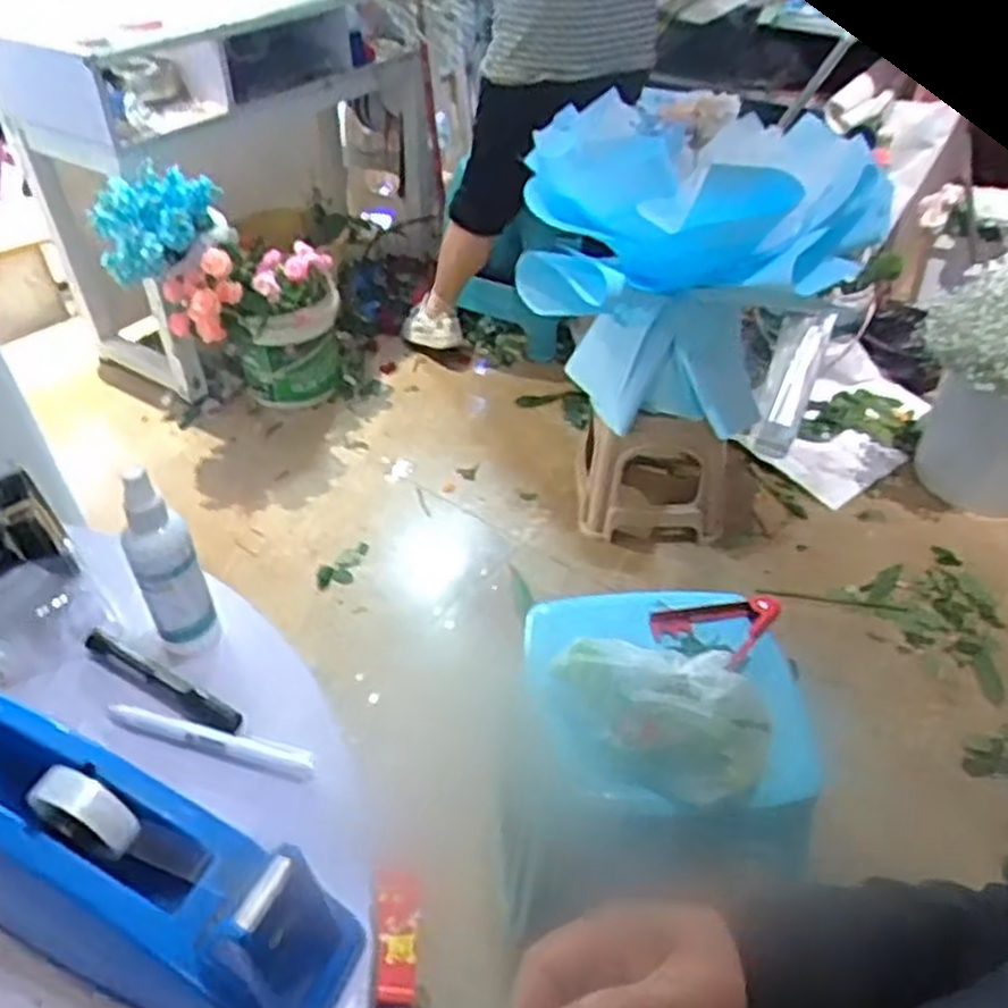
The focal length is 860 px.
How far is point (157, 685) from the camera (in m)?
0.53
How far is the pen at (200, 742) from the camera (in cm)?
50.5
